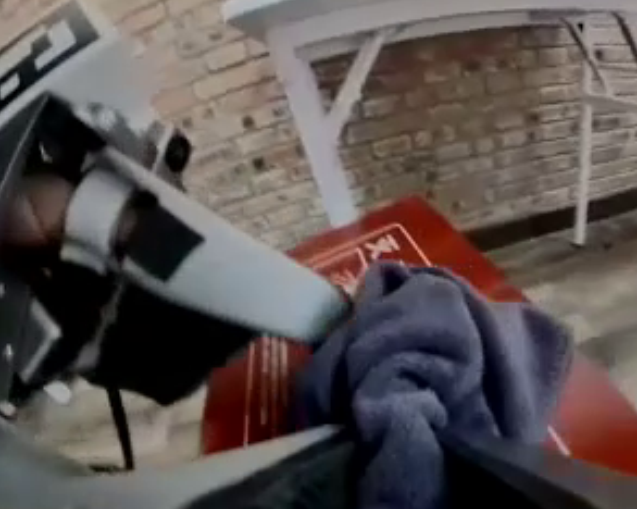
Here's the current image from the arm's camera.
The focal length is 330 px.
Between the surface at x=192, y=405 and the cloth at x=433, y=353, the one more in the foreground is the cloth at x=433, y=353.
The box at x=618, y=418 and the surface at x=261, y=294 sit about 0.14 meters from each other.
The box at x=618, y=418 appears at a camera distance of 0.08 meters.
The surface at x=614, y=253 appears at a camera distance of 0.79 meters.
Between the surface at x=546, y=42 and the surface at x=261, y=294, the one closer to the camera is the surface at x=261, y=294.
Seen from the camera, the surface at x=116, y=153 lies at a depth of 0.11 meters.
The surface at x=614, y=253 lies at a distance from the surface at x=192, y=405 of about 1.43 meters.
